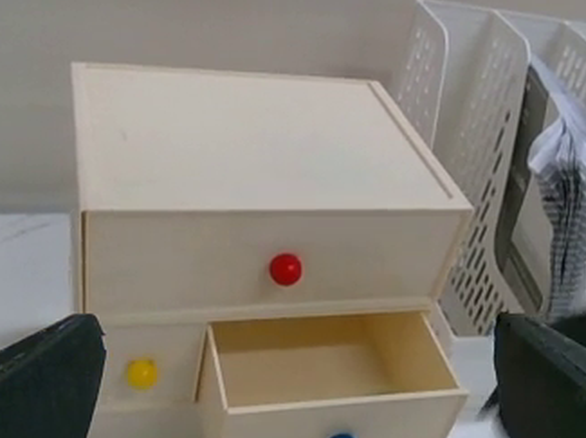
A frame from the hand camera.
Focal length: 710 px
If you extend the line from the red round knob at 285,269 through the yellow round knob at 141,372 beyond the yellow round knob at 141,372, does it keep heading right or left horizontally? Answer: left
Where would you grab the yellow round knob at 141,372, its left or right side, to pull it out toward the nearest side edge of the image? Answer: left
